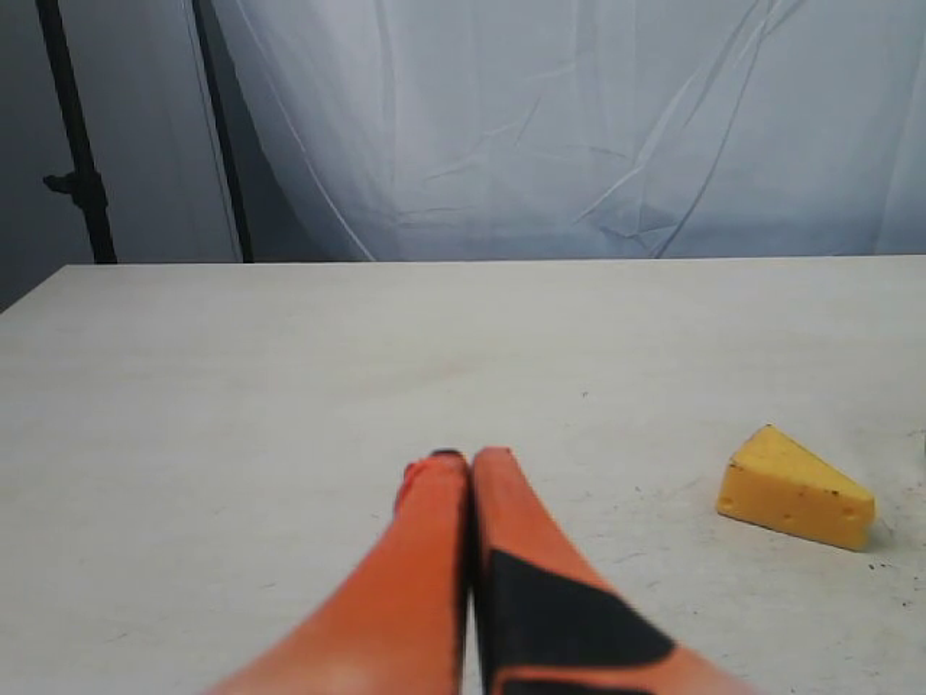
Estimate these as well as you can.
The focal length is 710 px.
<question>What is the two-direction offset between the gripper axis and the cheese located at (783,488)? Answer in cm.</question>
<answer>15.9 to the right; 13.5 down</answer>
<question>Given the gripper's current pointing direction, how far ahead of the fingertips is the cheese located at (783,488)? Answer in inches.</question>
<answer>8.0</answer>
